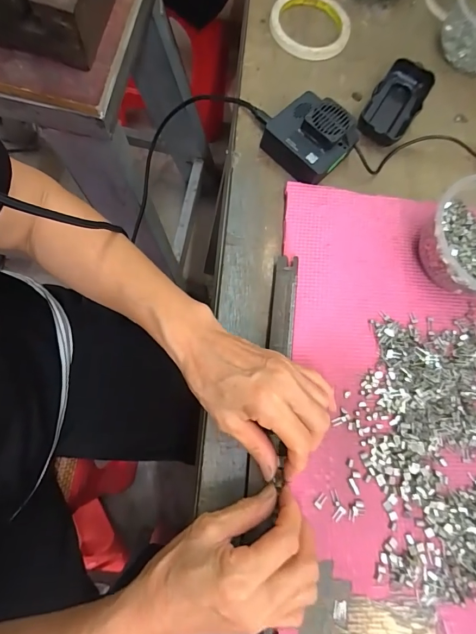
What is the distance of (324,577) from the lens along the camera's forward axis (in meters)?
0.32

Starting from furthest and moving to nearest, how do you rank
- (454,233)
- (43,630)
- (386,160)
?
(386,160) > (454,233) > (43,630)

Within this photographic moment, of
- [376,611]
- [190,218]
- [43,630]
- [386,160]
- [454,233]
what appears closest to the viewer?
[43,630]

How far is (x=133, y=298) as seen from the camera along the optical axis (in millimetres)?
304

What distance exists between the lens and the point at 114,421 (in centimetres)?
56.1

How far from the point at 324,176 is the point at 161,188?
2.697 ft

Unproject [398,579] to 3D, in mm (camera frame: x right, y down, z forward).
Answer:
(126, 207, 323)

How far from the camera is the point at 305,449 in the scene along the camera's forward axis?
0.921 ft

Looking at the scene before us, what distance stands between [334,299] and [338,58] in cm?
30.0

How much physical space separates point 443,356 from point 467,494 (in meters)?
0.12

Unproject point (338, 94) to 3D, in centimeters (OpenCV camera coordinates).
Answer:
(11.6, -25.9, 41.5)

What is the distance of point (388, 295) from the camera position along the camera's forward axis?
0.37 metres

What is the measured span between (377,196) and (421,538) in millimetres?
314

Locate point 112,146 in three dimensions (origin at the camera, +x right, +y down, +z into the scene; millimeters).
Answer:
(-179, -243, 494)

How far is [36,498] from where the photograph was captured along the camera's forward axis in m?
0.51

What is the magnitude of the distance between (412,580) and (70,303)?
1.618ft

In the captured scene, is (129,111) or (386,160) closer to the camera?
(386,160)

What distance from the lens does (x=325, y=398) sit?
0.999 feet

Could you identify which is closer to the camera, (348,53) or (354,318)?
(354,318)

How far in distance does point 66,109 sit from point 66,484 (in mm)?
506

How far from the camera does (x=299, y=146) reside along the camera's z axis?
368mm

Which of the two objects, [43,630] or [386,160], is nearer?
[43,630]

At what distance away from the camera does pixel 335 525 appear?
32.6cm
